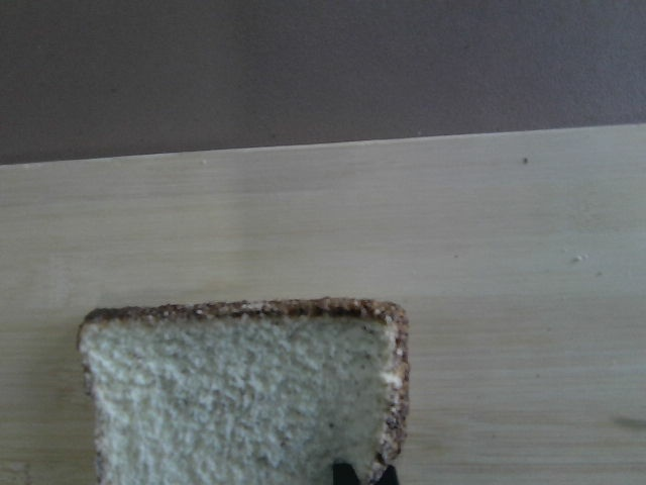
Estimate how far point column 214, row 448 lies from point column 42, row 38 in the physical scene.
16.5 centimeters

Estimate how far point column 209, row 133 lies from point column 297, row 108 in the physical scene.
3.4 centimeters

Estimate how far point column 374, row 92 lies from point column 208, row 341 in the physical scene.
10.5 centimeters

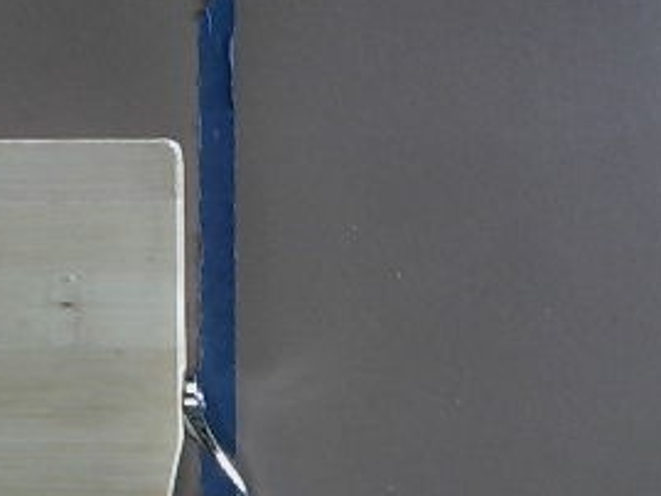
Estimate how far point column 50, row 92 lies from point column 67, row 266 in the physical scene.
4.9 centimeters

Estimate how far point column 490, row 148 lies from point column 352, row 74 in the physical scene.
4.3 centimeters

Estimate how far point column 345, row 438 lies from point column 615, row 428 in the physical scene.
7.5 centimeters

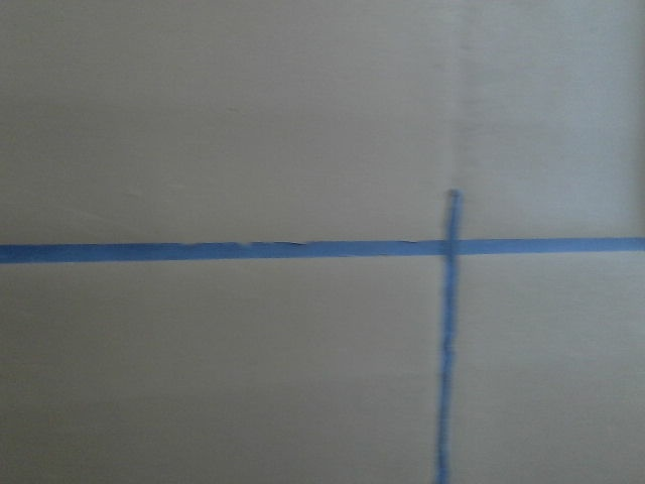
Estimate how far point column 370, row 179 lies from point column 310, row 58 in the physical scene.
8.1 centimeters

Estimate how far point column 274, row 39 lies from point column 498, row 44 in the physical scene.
14.9 centimeters

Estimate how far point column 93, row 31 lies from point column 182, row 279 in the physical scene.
14.3 centimeters

